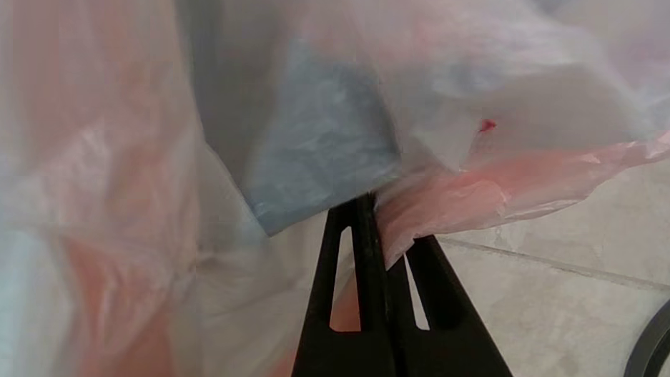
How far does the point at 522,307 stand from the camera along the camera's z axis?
0.376m

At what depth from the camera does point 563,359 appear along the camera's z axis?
15.19 inches

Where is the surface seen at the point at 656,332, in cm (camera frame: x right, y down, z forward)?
(26.5, 11.9, 37.0)

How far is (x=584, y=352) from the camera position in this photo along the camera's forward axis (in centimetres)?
38.4

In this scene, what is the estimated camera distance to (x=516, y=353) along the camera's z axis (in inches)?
15.14

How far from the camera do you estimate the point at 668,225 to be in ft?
1.186

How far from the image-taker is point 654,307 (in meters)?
0.376

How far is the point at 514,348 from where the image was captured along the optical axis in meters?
0.384

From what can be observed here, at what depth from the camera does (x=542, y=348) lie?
38.4cm

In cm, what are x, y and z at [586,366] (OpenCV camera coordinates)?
(21.7, 15.4, 38.7)

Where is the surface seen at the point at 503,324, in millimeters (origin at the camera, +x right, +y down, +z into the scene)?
(140, 114, 379)

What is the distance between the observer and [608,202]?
357 mm
